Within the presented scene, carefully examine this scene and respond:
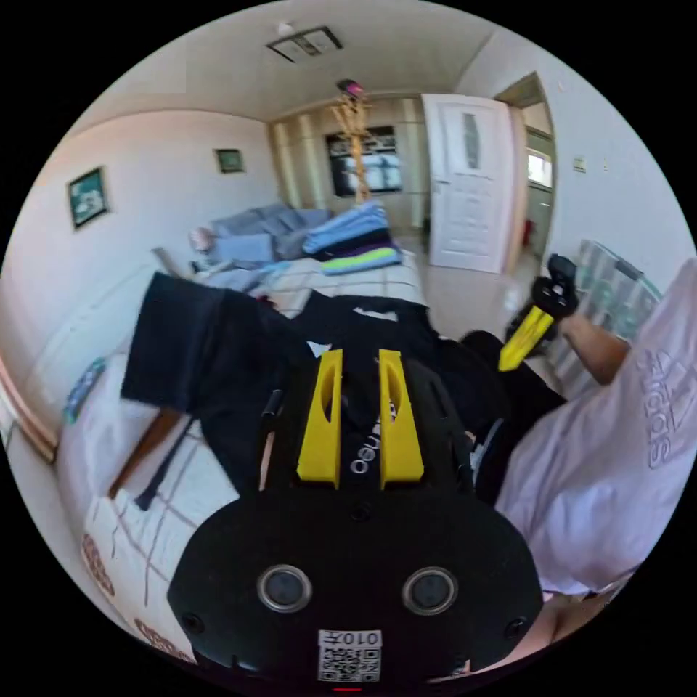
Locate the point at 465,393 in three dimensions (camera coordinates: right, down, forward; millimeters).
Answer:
(341, 114, 549)

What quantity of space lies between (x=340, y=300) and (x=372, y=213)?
0.599 metres

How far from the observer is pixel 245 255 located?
2.249 metres

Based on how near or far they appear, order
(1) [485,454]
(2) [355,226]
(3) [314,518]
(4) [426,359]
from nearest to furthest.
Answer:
1. (3) [314,518]
2. (1) [485,454]
3. (4) [426,359]
4. (2) [355,226]

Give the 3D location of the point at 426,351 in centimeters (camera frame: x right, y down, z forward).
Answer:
(25.4, -1.6, 65.9)

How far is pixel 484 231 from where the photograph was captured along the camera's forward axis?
2.201 metres

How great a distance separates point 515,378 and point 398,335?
43.5cm

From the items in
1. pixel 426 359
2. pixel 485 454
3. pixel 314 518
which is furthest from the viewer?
pixel 426 359

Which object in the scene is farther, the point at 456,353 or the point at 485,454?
the point at 456,353

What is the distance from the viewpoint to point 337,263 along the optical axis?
1.178 metres

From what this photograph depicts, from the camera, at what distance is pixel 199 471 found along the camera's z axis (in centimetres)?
43.6

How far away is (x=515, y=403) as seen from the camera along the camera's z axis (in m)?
0.479

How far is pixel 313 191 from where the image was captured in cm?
358.1

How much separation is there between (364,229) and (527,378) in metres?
1.064

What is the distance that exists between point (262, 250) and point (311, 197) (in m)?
2.690

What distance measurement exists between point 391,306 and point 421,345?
0.230 meters

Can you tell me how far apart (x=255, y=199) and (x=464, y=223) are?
361.5cm

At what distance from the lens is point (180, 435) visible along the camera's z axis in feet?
1.628

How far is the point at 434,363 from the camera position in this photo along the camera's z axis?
25.14 inches

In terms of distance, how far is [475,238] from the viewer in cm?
234.1

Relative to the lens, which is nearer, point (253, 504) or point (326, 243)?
point (253, 504)

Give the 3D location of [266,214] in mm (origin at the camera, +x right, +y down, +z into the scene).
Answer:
(-1518, -2541, 2973)

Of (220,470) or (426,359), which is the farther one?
(426,359)
